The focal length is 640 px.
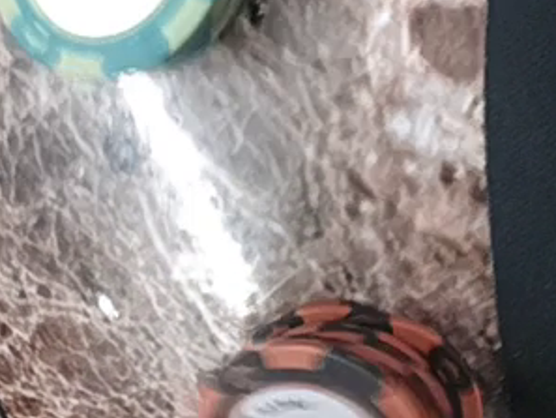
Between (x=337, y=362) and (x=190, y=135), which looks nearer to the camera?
(x=337, y=362)

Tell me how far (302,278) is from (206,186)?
25mm

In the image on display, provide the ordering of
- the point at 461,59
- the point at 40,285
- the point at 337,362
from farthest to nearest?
the point at 40,285
the point at 461,59
the point at 337,362

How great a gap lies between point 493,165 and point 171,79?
6.3 cm

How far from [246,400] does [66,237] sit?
0.058 m

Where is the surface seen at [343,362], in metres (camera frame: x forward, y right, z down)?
(0.091, 0.009, 0.022)

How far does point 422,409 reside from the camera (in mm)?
93

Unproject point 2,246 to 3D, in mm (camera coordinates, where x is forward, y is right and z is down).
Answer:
(134, -61, 9)

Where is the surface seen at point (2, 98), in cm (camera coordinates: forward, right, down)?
(12.8, -5.9, -2.2)

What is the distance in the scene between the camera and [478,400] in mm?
116

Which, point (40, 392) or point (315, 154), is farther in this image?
point (40, 392)

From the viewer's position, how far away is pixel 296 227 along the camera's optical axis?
122 mm

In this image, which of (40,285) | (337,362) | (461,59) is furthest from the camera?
(40,285)

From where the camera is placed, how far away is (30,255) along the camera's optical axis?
133 millimetres

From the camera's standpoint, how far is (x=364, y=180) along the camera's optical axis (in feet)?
0.388

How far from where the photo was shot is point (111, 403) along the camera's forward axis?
0.136m

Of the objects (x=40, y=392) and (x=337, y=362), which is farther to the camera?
(x=40, y=392)

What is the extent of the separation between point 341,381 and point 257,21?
0.066 meters

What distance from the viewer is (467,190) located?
0.115 m

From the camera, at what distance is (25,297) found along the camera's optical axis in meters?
0.135

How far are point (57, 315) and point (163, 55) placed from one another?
0.235 ft

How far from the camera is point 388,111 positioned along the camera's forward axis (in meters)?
0.115
